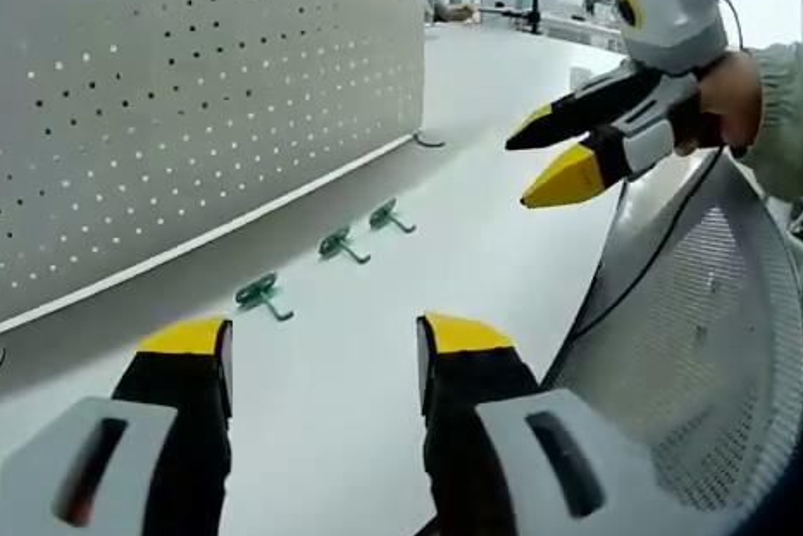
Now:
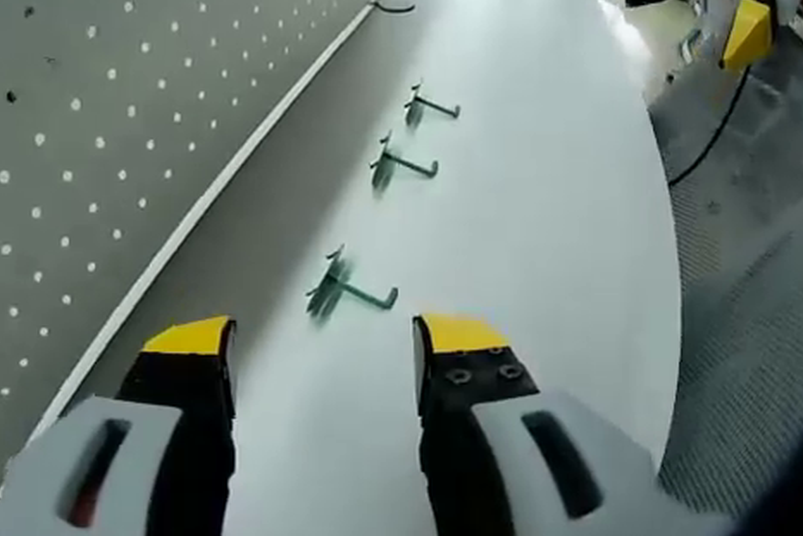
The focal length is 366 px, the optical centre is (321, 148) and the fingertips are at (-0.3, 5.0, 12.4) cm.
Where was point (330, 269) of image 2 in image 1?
[261, 286]
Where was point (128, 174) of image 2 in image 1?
[157, 202]
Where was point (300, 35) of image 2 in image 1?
[327, 147]
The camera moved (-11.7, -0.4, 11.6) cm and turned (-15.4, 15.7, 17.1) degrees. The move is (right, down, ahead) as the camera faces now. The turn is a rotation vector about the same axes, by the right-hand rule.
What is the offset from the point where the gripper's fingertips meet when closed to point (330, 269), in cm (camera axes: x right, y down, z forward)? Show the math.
In image 1: (261, 286)
Lens distortion: small
Without the rotation = (261, 286) rotated by (15.4, -15.7, -17.1) degrees = (190, 214)
Parallax in x = 190 - 330 = -140 px
Pixels from centre = 190 - 321 = -131 px
Depth = (focal length · move right - pixels from centre · move ahead) / parallax = (366 · (-11.7) - (-131) · 11.6) / (-140) = (-4282.2 - (-1519.6)) / (-140) = -2762.6 / (-140) = 19.7 cm
Right of the camera ≈ 0.5 cm
Down from the camera ≈ 6.8 cm
Offset = (right, down, depth) - fingertips = (0.5, 6.8, 19.7) - (-0.3, 5.0, 12.4) = (0.8, 1.8, 7.3) cm
Would closing now pinch that exact spot? no
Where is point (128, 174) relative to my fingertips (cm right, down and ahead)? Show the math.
In image 1: (157, 202)
Lens distortion: too large to triangulate
Depth ≈ 18.8 cm
Right of the camera ≈ -11.0 cm
Down from the camera ≈ 1.5 cm
Offset = (right, down, depth) - fingertips = (-11.0, 1.5, 18.8) - (-0.3, 5.0, 12.4) = (-10.7, -3.5, 6.4) cm
Would closing now pinch that exact spot? no
